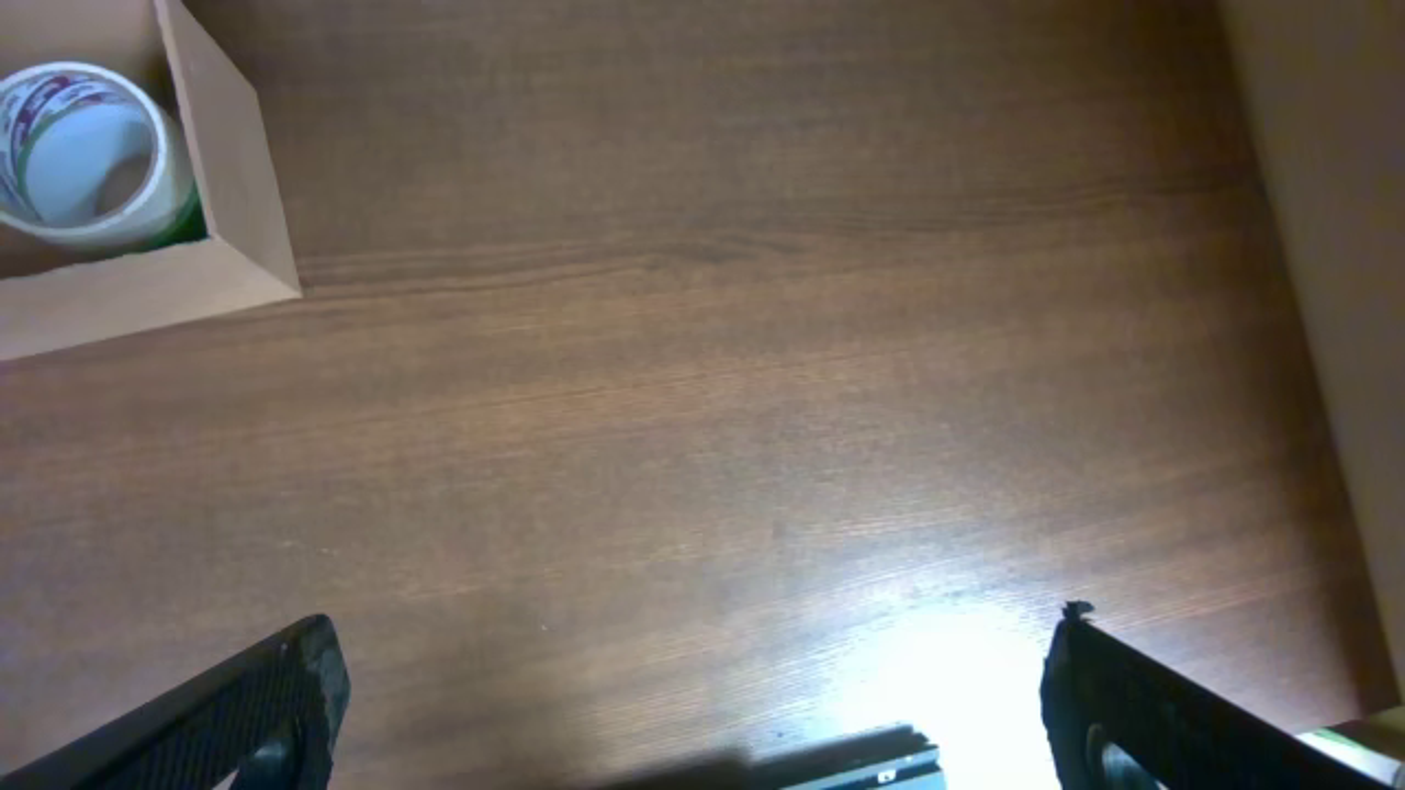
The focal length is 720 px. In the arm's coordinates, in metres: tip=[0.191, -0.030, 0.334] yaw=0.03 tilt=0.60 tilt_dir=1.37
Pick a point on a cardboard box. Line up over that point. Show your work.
Cardboard box: at (71, 303)
Where the gripper would land: (611, 534)
Gap right in the picture ≈ -0.270 m
Gap up in the picture ≈ 0.113 m
Picture right, in the arm's axes = (cos(yaw), sin(yaw)) = (cos(0.03), sin(0.03)) = (1.000, 0.030)
Picture up, in the arm's axes = (-sin(yaw), cos(yaw)) = (-0.030, 1.000)
Move = gap right × picture right + gap up × picture up = -0.270 × (1.000, 0.030) + 0.113 × (-0.030, 1.000) = (-0.273, 0.105) m
New position = tip + move = (0.191, -0.030) + (-0.273, 0.105) = (-0.082, 0.075) m
Length of the move = √((-0.273)² + 0.105²) = 0.292 m
Lined up to begin with (within 0.02 m)? 0.292 ≥ 0.02, so no
